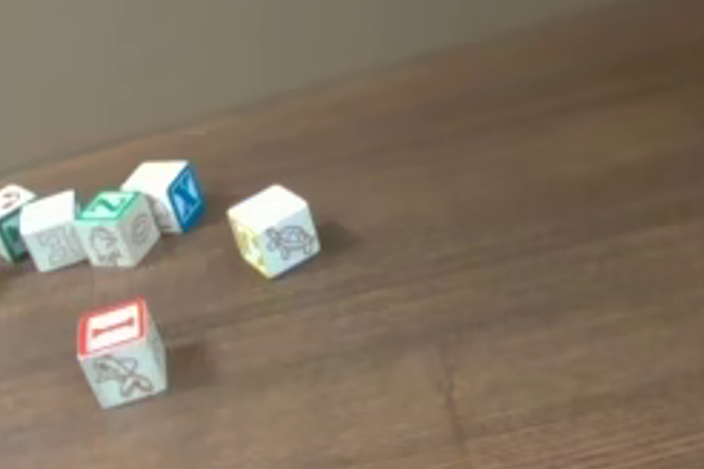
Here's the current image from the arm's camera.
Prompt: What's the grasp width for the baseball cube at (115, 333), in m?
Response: 0.035 m

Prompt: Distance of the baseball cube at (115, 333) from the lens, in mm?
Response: 392 mm

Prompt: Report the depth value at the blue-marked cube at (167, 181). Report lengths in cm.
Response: 50.5 cm

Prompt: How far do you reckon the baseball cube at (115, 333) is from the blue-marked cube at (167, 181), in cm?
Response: 13.0 cm

